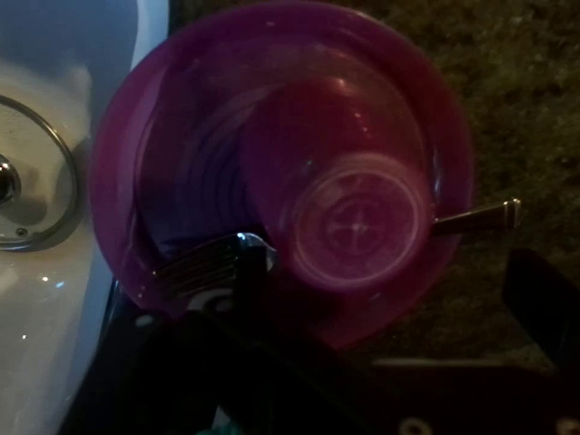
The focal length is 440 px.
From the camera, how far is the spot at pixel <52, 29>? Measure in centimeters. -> 37.0 centimeters
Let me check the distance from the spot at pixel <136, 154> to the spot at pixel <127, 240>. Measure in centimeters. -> 4.2 centimeters
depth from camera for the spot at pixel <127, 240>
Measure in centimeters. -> 21.9 centimeters
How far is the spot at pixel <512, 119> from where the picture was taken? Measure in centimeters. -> 22.8 centimeters
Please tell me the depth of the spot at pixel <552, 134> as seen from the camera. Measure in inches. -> 9.2 inches
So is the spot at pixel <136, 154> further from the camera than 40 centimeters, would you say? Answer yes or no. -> no
